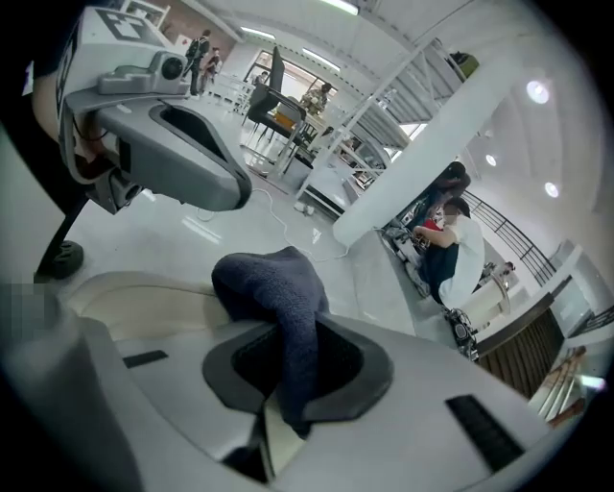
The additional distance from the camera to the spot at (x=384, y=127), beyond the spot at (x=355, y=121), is 21 cm.
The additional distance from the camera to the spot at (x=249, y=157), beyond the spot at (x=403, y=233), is 24 cm.
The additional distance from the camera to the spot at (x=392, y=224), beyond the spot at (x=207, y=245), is 81 cm.
